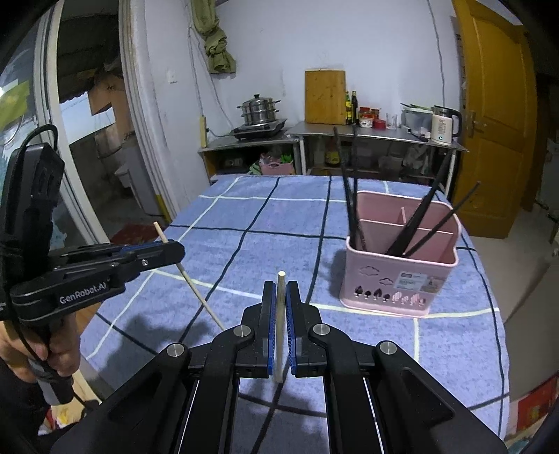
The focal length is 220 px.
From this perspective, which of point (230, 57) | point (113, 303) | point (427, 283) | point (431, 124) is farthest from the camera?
point (230, 57)

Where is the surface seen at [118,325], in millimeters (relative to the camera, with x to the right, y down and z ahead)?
(-297, 168, 292)

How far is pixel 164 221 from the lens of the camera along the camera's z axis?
1832 millimetres

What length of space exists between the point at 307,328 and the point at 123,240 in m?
2.34

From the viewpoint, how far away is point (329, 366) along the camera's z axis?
62 millimetres

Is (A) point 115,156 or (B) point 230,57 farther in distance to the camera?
(A) point 115,156

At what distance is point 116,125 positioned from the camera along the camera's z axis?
6.831ft

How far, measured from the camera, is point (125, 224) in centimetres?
206.1

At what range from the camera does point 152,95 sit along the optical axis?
0.93m

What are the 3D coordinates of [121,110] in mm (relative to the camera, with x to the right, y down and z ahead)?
(-1984, -1581, 1847)

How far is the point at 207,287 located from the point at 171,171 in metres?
1.18

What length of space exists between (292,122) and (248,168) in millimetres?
541

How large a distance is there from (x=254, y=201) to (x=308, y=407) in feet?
1.64

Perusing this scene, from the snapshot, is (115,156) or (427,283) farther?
(115,156)

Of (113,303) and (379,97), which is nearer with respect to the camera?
(113,303)

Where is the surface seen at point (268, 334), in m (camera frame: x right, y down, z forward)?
(-0.003, 0.039, 0.078)

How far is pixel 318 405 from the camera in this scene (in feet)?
0.61

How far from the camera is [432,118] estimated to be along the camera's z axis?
91.8cm

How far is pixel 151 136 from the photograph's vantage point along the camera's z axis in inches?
42.12

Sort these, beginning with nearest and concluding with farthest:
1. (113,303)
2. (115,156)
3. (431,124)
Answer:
(113,303), (431,124), (115,156)

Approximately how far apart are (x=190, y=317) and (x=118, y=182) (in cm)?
365.6

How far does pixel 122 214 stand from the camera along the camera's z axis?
90.14 inches

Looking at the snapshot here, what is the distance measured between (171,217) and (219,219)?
1.15 m
